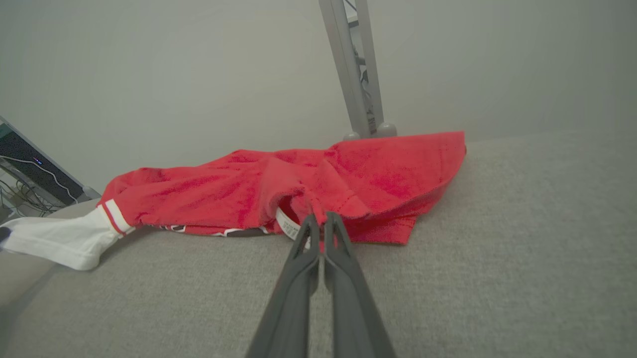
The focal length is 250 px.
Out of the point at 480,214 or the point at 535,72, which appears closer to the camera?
the point at 480,214

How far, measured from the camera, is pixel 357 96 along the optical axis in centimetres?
45.8

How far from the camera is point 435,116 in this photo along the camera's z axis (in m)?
0.460

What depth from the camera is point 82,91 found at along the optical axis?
59.4cm

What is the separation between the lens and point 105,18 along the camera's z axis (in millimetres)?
454

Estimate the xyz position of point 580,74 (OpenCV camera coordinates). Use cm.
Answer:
(40.2, -19.2, 35.0)

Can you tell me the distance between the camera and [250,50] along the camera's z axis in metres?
0.441

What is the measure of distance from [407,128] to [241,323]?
46.1 centimetres

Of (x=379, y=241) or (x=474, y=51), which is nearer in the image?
(x=379, y=241)

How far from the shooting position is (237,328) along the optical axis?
0.162 metres

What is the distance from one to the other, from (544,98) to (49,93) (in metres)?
1.127

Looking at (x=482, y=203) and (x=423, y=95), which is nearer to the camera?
(x=482, y=203)

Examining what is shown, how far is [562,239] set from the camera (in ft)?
0.456

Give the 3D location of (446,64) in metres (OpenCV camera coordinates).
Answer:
(0.210, -0.221, 0.395)

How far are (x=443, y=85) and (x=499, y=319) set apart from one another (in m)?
0.414

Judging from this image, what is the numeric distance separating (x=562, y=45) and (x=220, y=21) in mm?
537

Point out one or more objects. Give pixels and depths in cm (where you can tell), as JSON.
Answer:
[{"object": "garment", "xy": [298, 188]}, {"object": "grey metal post", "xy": [353, 70], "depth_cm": 42.9}]

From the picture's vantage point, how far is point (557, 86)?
37.1cm
